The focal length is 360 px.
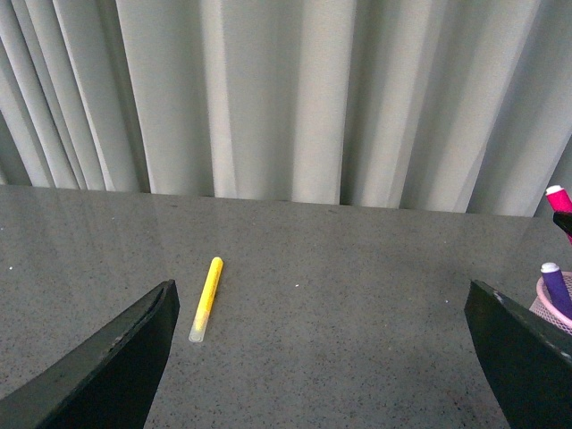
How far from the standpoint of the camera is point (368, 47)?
21.70 inches

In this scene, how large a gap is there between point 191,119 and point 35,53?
0.814 ft

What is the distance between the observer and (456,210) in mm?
664

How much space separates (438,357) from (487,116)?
1.278 ft

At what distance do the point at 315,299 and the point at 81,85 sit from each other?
1.605 feet

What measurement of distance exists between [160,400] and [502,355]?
32.8 centimetres

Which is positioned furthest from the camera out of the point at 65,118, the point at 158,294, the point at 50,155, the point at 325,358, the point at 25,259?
the point at 50,155

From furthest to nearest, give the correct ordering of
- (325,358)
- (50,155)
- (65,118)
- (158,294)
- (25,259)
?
(50,155) > (65,118) > (25,259) > (325,358) > (158,294)

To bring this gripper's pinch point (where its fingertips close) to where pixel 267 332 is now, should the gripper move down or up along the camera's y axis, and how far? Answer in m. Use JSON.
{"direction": "down", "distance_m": 0.107}

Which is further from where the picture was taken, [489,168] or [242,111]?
[489,168]

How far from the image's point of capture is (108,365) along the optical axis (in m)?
0.067

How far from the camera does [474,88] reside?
0.551 meters

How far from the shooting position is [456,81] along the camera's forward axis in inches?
22.37

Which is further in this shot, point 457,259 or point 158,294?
point 457,259

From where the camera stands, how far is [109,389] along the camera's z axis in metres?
0.068

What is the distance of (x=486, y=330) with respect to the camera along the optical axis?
90 mm

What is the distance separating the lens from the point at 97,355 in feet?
0.225

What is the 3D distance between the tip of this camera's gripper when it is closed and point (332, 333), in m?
0.329

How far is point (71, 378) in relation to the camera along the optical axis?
0.063 meters

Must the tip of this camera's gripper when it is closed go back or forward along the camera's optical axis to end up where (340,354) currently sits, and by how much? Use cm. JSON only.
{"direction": "forward", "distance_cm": 28.2}

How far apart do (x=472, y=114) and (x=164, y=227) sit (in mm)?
530

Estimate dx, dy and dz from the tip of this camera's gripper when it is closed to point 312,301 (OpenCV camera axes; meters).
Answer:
(0.024, 0.082, 0.349)

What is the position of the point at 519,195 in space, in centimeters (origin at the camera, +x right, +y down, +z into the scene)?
(42.5, -4.4, 64.3)

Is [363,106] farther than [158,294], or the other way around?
[363,106]

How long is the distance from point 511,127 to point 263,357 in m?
0.561

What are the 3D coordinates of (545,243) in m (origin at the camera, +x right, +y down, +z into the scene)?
(0.431, 0.040, 0.586)

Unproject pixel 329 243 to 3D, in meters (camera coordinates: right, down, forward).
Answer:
(0.068, 0.038, 0.561)
